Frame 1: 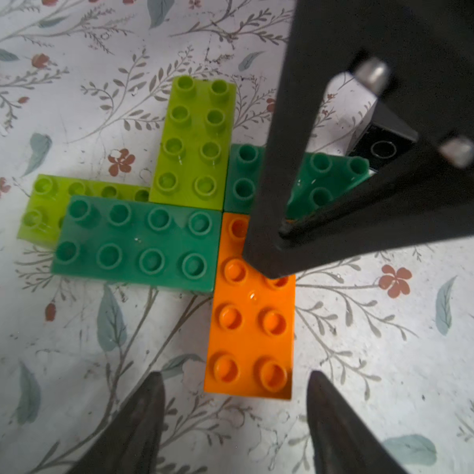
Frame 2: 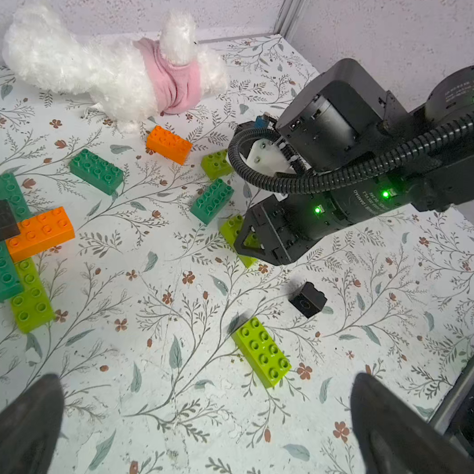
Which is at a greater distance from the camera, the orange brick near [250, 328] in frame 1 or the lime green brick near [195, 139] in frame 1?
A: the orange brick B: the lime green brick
B
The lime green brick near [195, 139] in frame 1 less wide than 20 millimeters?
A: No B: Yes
A
